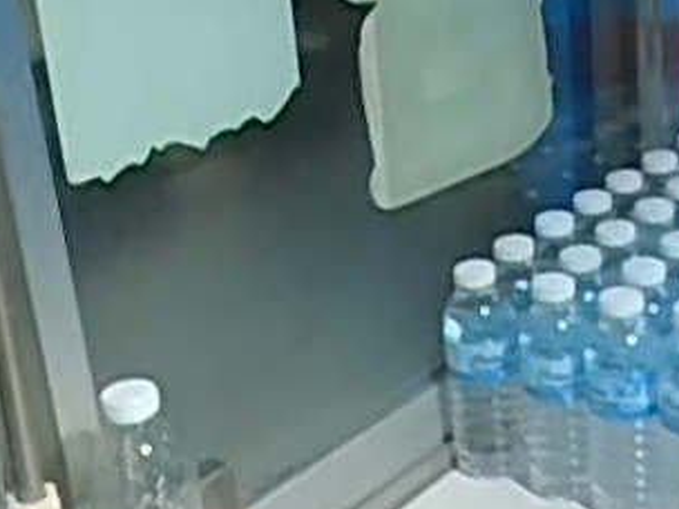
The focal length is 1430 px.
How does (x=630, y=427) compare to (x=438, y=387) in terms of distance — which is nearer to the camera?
(x=630, y=427)

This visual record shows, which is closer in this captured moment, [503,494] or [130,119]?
[130,119]

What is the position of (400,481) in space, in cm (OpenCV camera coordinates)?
(4.7, 17.3, 109.2)

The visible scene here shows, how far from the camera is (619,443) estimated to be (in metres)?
1.01

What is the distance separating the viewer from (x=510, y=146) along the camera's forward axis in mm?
1131

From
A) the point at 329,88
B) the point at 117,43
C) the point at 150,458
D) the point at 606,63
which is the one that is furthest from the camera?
the point at 606,63

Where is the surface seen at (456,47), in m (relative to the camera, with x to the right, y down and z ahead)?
(0.092, -0.161, 1.121)

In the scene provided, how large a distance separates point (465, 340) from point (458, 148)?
15.1 centimetres

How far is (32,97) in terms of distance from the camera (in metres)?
0.79

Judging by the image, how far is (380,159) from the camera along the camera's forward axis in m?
1.06

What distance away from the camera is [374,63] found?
104.5 centimetres

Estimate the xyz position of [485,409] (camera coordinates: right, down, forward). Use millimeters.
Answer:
(111, 118, 1088)

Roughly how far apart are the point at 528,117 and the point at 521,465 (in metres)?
0.28

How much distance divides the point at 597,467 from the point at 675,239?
0.19 meters

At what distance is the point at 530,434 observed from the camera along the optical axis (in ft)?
3.53

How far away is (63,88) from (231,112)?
12.2 centimetres

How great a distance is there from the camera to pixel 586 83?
4.755 feet

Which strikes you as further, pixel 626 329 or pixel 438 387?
pixel 438 387

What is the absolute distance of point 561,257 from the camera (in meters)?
1.09

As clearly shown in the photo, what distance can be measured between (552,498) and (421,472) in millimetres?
103

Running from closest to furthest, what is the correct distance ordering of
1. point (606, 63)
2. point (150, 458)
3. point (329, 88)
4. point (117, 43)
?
point (150, 458), point (117, 43), point (329, 88), point (606, 63)

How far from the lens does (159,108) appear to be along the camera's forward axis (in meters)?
0.97

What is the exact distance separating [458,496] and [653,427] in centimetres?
18.8
